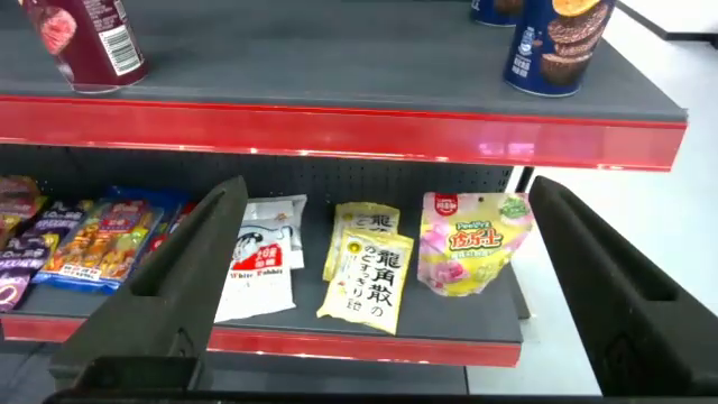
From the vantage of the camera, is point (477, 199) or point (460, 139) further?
point (477, 199)

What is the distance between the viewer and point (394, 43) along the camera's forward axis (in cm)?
38.0

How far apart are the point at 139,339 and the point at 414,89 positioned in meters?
0.27

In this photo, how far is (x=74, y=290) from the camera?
0.64 metres

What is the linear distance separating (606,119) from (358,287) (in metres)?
0.44

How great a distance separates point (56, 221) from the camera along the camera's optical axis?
73.6 centimetres

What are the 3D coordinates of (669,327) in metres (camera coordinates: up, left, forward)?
(-0.024, -0.060, 0.071)

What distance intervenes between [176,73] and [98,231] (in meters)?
0.53

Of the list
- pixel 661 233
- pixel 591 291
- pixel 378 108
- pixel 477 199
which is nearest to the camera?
pixel 591 291

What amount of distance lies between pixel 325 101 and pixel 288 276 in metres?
0.42

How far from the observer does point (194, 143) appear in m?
0.29

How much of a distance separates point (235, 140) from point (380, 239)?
427 millimetres

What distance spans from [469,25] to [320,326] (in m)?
0.48

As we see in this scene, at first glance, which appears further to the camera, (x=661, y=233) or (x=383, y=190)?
(x=661, y=233)

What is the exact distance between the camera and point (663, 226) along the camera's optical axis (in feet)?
4.74

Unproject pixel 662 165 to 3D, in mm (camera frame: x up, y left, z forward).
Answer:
(31, -247, 300)

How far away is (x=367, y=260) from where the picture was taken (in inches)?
25.61

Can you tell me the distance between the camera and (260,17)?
446 mm

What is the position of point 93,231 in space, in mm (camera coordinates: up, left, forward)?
(-54, 504, 691)

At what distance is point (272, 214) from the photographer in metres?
0.68

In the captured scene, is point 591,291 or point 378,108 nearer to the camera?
point 591,291

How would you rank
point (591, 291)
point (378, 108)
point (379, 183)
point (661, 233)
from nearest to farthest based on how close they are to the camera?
1. point (591, 291)
2. point (378, 108)
3. point (379, 183)
4. point (661, 233)

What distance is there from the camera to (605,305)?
3.41 inches
